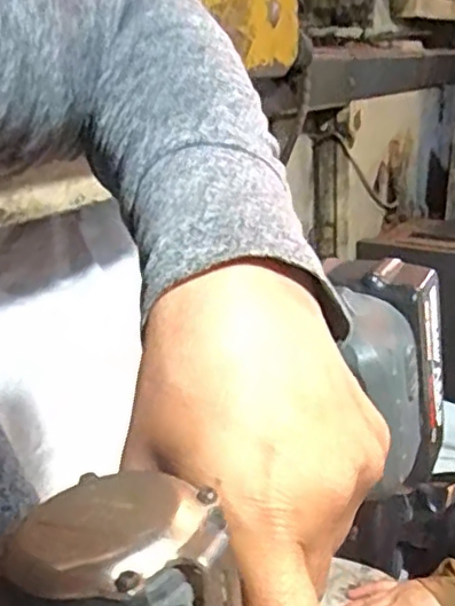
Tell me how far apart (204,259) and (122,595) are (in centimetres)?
11.0

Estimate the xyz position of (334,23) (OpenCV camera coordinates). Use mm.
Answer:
(272, -680, 1830)

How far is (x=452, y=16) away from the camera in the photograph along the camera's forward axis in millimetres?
1966

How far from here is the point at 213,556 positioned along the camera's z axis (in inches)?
6.56

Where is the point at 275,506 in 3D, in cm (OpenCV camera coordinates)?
(1.3, 5.7, 19.1)

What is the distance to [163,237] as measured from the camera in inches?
9.52

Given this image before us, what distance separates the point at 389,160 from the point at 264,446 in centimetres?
154.7

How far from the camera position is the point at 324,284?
0.245 metres

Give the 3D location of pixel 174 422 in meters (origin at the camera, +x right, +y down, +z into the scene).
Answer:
(-0.015, 0.036, 0.212)

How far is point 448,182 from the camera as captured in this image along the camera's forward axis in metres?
1.660

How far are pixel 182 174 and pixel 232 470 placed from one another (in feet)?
0.370

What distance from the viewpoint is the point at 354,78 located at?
1.365 metres

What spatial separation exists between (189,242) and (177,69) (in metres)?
0.112

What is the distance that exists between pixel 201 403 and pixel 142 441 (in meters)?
0.025

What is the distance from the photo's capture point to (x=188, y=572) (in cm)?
16.6

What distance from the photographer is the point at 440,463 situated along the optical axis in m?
1.442

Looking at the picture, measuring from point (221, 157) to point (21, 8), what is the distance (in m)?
0.092

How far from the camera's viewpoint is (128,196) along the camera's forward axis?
28.0 cm
